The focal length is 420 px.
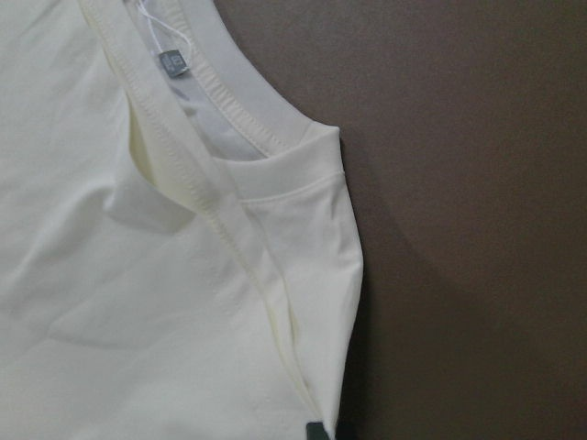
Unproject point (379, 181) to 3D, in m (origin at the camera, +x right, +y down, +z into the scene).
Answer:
(0.041, -0.018, 0.204)

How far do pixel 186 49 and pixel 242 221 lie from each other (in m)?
0.100

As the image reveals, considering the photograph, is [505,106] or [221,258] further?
[221,258]

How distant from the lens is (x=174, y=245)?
22.8 centimetres

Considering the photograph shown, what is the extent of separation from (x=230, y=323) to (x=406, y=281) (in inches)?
3.51

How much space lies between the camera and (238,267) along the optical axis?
215 mm

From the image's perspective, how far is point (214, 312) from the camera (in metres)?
0.219

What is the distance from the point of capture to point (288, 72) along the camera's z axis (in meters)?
0.218

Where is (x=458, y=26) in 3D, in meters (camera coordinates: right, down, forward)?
(0.078, -0.091, 0.201)

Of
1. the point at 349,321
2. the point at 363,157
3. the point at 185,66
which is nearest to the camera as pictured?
the point at 349,321

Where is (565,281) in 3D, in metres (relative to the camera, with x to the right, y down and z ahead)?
(0.117, 0.027, 0.183)

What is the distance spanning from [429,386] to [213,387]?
103 mm

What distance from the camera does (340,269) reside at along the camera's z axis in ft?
0.649

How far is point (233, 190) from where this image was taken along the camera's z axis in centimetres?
21.8

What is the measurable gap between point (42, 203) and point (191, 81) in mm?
111

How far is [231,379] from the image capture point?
0.676ft

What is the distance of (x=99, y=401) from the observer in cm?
22.8

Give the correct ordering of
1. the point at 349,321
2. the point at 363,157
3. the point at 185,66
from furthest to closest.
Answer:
the point at 185,66
the point at 363,157
the point at 349,321

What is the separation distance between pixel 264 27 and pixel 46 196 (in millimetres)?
156

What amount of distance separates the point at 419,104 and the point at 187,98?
121 millimetres

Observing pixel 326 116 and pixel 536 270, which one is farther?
pixel 326 116

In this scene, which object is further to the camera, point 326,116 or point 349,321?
point 326,116

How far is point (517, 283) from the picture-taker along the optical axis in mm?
187
